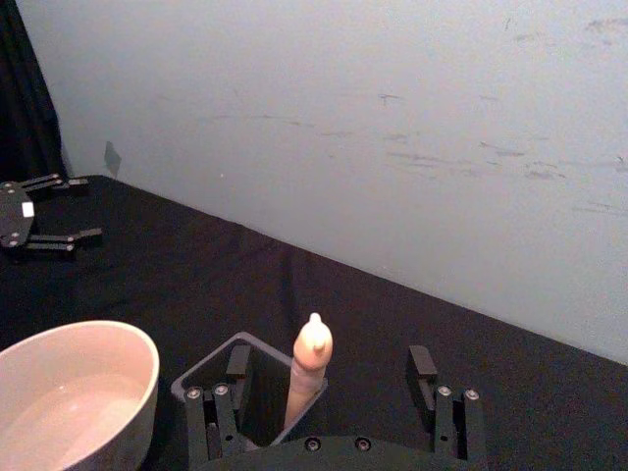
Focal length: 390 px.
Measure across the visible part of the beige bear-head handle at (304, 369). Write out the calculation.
Actual span ≈ 1.6 cm
Opposite edges: (290, 368), (323, 372)
Apparent span = √((323 - 290)² + (372 - 368)²) = 33 px
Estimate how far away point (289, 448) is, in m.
0.097
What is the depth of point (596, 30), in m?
0.289
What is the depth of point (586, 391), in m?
0.335
